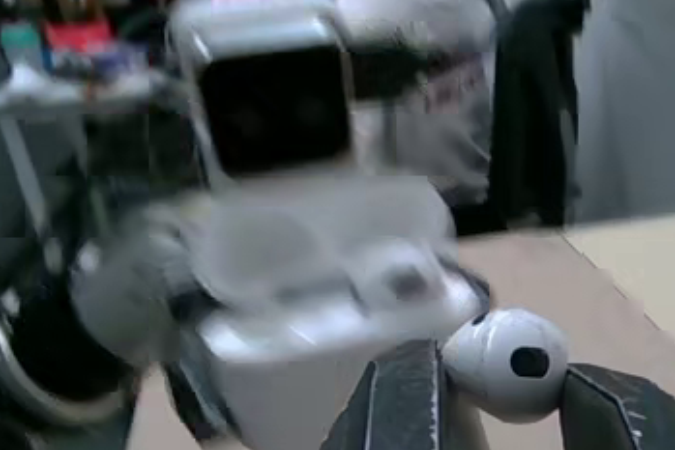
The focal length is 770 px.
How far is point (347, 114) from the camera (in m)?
0.204
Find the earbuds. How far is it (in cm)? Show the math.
Location: (503, 362)
Opposite edges: (455, 335), (561, 388)
Apparent size = √((561 − 455)² + (388 − 335)²) = 119 px
True size ≈ 1.5 cm
Distance = focal length × true size ÷ apparent size = 770 × 1.5 ÷ 119 = 9.7 cm
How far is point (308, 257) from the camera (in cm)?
18.8
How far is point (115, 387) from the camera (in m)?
0.325
